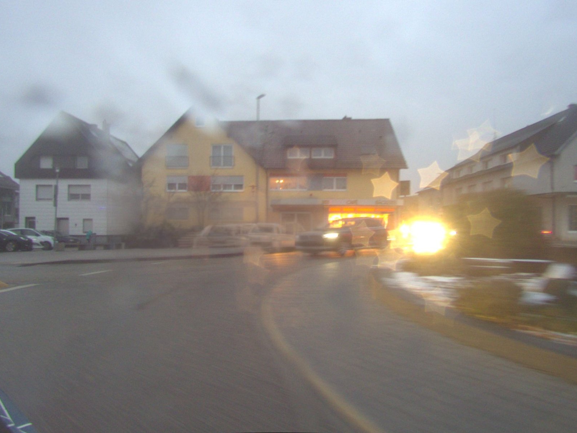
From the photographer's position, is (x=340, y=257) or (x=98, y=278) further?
(x=340, y=257)

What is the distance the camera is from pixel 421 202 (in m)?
51.9

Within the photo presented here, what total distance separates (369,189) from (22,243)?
25415mm

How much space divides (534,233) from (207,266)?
8.79 metres

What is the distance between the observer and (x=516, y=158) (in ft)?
120

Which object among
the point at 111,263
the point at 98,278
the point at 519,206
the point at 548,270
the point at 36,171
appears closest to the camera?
the point at 548,270

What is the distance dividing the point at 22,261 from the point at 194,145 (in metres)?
20.5

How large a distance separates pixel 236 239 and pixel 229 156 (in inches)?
290

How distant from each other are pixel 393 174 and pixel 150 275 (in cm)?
2610

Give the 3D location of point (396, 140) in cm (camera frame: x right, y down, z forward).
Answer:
(1016, -699, 3427)

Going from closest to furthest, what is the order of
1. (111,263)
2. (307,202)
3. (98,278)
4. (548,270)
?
(548,270) → (98,278) → (111,263) → (307,202)

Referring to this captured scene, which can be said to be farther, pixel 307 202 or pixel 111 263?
pixel 307 202

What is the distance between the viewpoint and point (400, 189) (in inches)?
1250

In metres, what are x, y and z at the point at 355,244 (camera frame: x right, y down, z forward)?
(2.85, 1.15, 15.35)

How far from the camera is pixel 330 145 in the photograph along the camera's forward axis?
32.3m

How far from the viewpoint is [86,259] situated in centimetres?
1378

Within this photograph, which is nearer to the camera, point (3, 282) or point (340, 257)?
point (3, 282)

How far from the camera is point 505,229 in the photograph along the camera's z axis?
8.18 m

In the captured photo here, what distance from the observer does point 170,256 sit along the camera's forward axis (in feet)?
49.2

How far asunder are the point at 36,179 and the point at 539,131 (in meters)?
49.3

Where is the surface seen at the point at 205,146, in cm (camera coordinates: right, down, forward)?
(-759, -616, 3254)

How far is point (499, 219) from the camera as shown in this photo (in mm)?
8263

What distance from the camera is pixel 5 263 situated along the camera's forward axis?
13173 millimetres
